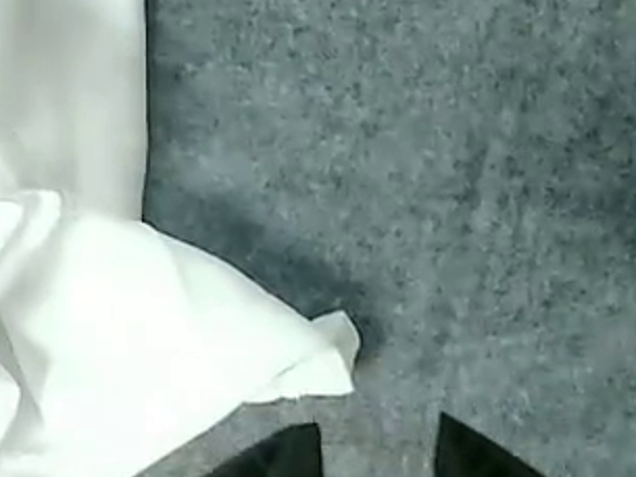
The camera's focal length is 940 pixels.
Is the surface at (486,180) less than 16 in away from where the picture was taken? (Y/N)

Y.

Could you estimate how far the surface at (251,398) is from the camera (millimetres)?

Approximately 232 mm.

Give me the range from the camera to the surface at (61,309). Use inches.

It's about 9.0 in away.

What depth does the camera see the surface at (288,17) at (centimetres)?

23.8 cm.

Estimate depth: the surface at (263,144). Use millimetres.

Close to 240 mm.

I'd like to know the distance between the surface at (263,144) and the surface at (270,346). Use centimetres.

Best guess: 5.5 cm.

